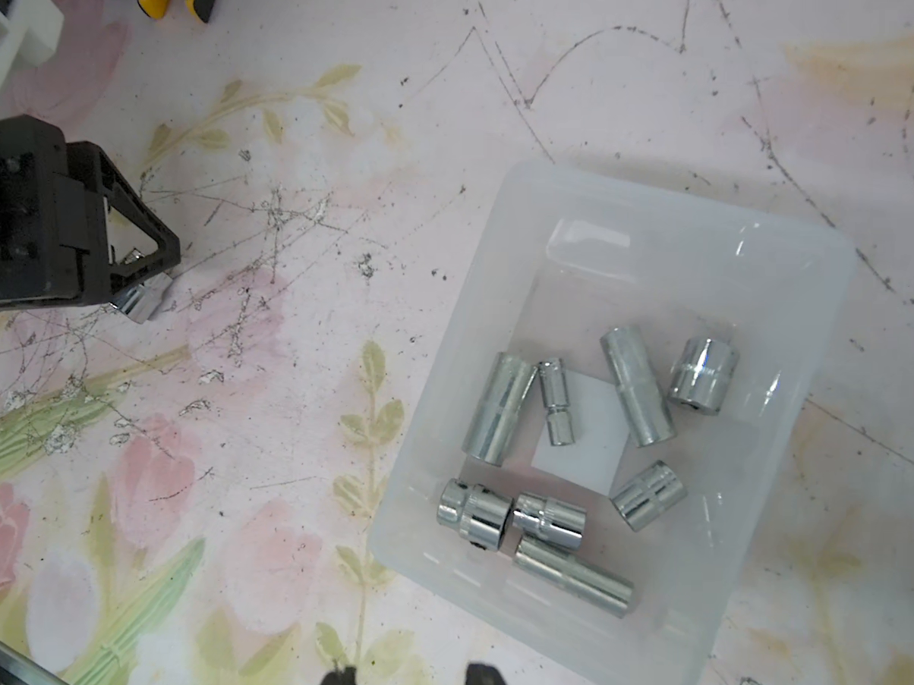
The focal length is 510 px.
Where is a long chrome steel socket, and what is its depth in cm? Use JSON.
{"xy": [641, 398], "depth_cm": 21.3}
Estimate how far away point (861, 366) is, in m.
0.205
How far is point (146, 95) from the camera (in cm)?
34.5
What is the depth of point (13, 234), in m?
0.209
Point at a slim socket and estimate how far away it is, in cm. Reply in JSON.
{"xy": [495, 420], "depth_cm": 23.1}
